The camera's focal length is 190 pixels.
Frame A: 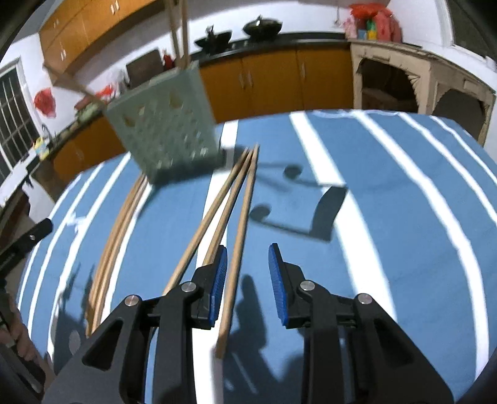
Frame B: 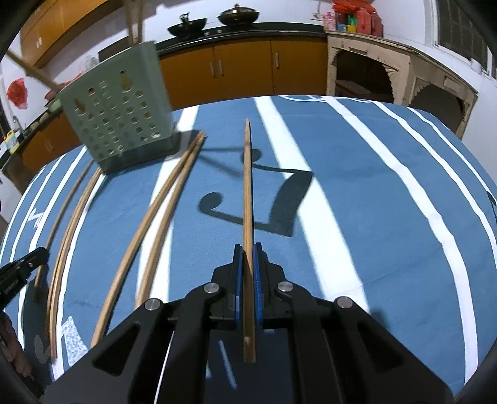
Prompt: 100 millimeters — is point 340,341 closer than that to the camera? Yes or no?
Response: Yes.

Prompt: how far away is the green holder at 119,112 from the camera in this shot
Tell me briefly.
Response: About 161 millimeters from the camera.

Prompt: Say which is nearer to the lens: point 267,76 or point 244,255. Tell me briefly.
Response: Point 244,255, by the look of it.

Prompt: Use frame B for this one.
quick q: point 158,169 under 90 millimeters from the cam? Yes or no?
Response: No.

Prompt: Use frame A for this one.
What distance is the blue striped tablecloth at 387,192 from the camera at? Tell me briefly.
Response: Maybe 171 millimeters.

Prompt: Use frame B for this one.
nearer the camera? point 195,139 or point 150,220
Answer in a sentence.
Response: Point 150,220 is closer to the camera.

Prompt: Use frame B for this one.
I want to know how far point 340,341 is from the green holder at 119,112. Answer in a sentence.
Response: The distance is about 257 millimeters.

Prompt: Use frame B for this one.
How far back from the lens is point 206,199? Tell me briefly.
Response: Approximately 166 millimeters.

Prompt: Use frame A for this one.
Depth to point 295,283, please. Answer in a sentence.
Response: It's about 82 millimeters away.

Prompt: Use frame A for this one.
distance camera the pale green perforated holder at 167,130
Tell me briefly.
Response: Around 210 millimeters.

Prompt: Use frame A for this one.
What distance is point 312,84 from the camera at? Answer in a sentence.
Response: It's about 1111 millimeters away.

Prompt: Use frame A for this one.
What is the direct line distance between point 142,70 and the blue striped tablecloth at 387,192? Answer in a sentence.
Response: I get 2130 millimeters.

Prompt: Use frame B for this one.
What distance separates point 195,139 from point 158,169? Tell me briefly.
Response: Close to 59 millimeters.

